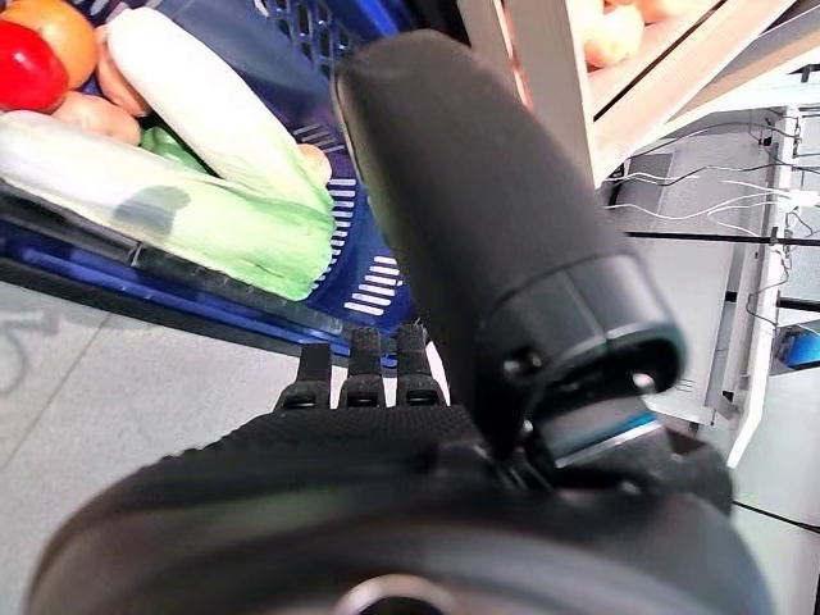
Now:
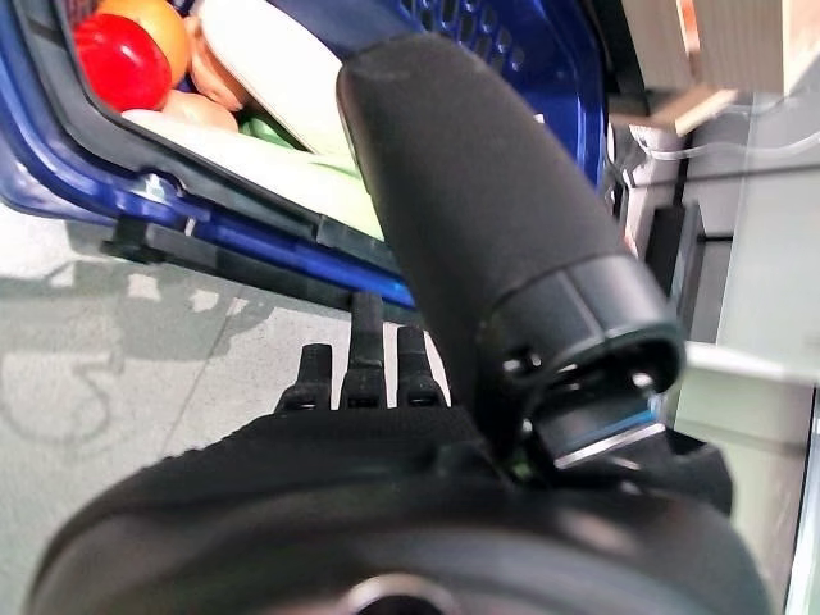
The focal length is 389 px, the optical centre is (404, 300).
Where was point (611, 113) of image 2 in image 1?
hidden
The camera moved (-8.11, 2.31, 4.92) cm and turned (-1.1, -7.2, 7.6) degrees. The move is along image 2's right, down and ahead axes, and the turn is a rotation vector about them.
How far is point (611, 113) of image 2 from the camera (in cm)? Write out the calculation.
In image 1: hidden, so can't triangulate
Depth by eye ≈ 43.1 cm
